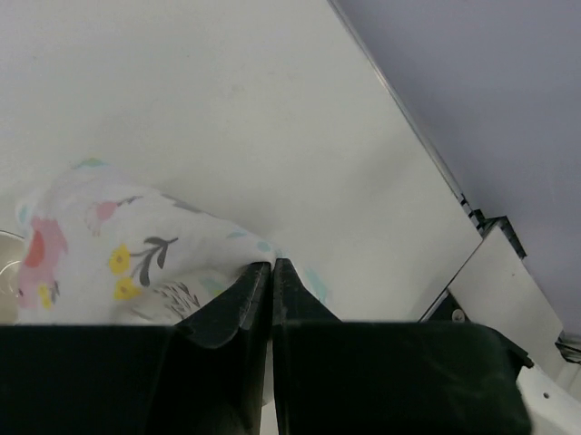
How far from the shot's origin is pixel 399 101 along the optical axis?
63.6cm

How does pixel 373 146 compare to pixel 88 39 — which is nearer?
pixel 88 39

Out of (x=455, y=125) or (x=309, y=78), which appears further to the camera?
(x=455, y=125)

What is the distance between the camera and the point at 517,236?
0.678 meters

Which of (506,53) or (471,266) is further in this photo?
(471,266)

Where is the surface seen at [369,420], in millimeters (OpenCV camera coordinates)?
(7, 16, 29)

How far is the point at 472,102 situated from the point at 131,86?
0.527 meters

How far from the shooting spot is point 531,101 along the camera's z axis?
52.3 cm

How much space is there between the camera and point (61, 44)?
1.381ft

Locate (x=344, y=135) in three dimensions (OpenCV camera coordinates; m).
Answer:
(0.093, -0.141, 0.570)

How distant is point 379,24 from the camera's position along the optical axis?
61.9cm

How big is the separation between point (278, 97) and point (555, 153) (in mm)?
436

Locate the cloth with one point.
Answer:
(119, 249)

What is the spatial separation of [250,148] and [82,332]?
0.480 meters

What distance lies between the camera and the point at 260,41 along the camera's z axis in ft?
1.749

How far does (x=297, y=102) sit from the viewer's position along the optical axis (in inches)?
21.39

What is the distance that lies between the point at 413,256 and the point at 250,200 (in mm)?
298

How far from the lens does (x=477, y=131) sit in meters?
0.612
